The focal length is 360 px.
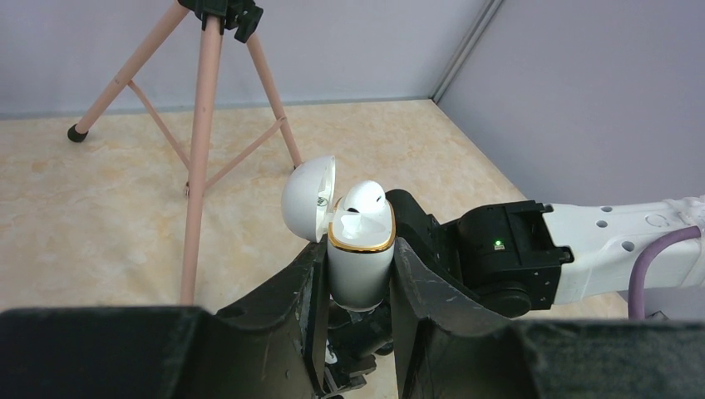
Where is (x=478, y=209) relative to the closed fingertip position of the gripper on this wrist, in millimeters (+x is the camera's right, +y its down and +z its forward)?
(98, -12, 144)

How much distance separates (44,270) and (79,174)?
0.453 feet

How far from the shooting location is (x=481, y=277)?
252 millimetres

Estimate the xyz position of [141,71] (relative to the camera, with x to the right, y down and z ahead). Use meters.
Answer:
(-0.335, -0.199, 0.551)

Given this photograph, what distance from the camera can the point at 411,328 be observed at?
77 mm

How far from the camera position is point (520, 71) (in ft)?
2.812

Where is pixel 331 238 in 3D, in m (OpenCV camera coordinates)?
(-0.009, 0.012, 0.114)

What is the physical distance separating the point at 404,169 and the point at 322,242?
2.012 feet

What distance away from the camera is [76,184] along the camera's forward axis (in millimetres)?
445

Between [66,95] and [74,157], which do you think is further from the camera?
[66,95]

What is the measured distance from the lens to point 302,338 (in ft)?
0.241

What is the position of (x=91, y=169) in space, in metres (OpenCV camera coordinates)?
(-0.350, -0.039, 0.465)

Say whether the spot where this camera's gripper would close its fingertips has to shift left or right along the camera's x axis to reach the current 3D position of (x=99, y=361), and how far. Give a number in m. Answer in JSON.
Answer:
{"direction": "left", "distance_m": 0.023}

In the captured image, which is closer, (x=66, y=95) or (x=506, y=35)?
(x=66, y=95)

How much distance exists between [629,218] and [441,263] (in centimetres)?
13.7

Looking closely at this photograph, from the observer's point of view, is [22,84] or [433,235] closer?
[433,235]

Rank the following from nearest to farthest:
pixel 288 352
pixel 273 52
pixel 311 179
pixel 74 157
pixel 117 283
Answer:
1. pixel 288 352
2. pixel 311 179
3. pixel 117 283
4. pixel 74 157
5. pixel 273 52

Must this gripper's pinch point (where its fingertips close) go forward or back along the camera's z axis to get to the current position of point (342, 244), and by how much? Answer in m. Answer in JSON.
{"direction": "back", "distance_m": 0.038}

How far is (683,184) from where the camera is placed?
0.670m

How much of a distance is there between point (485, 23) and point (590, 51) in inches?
10.08

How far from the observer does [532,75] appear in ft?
2.747

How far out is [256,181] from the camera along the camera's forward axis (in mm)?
559

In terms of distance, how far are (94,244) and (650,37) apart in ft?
3.134

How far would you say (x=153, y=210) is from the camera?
46.1 cm

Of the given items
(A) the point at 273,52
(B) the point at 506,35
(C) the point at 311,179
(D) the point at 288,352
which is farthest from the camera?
(B) the point at 506,35

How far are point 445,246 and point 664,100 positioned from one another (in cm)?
66.9

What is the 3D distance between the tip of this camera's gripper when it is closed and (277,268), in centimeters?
35.0
